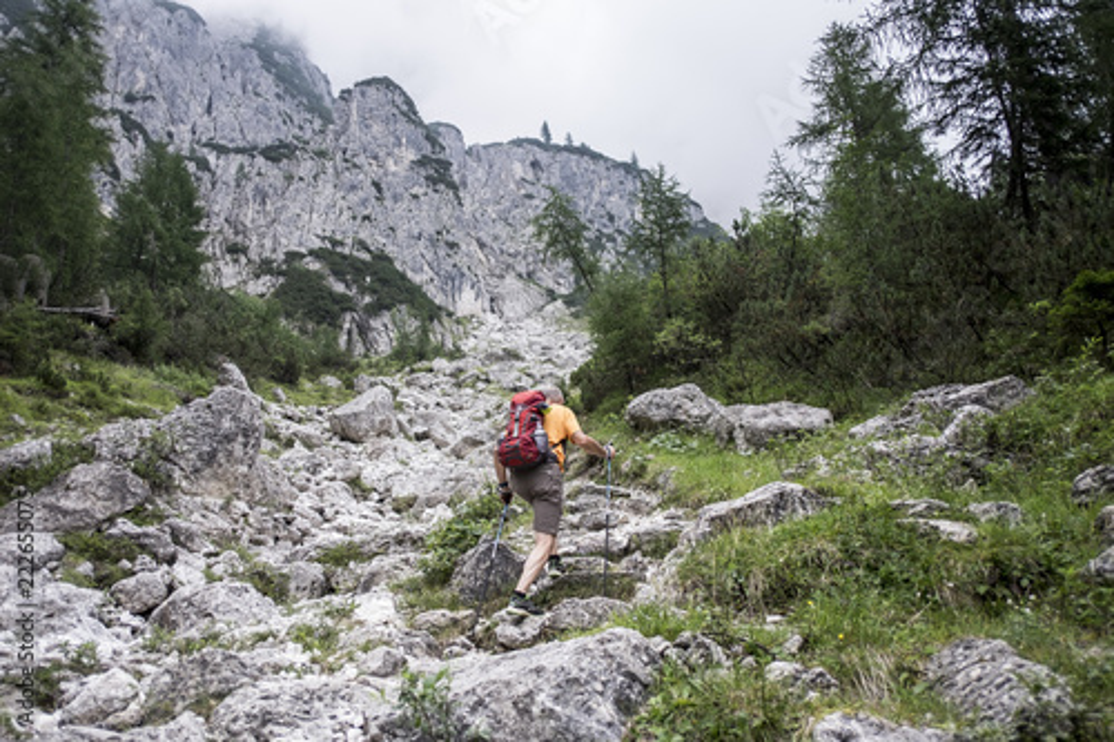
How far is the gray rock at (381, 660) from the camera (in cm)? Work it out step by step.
Edges: (358, 662), (406, 662)
Physical size ≈ 33.2 cm
Size in pixels = 406 − 358 = 48 px
Focal length ≈ 560 px
Depth = focal length × physical size / size in pixels = 560 × 33.2 / 48 = 387.3 cm
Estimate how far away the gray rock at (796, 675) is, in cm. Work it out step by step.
Edges: (764, 671), (838, 685)
Physical size ≈ 37.3 cm
Size in pixels = √((838 − 764)² + (685 − 671)²) = 75 px
Depth = focal length × physical size / size in pixels = 560 × 37.3 / 75 = 278.5 cm
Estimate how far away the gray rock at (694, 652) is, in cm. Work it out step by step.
Edges: (673, 640), (728, 667)
Physical size ≈ 33.7 cm
Size in pixels = √((728 − 673)² + (667 − 640)²) = 61 px
Depth = focal length × physical size / size in pixels = 560 × 33.7 / 61 = 309.4 cm
